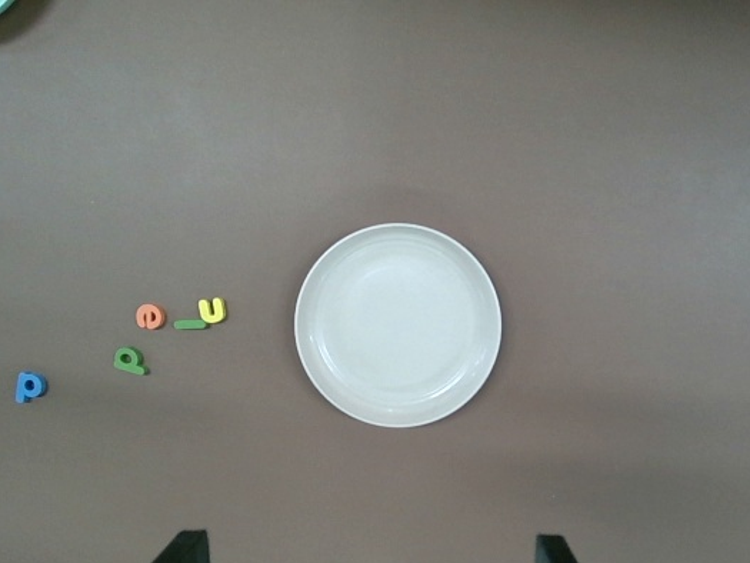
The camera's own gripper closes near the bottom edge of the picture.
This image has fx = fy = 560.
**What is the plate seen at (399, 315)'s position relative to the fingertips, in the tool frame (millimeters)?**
0 millimetres right, 44 millimetres up, 397 millimetres forward.

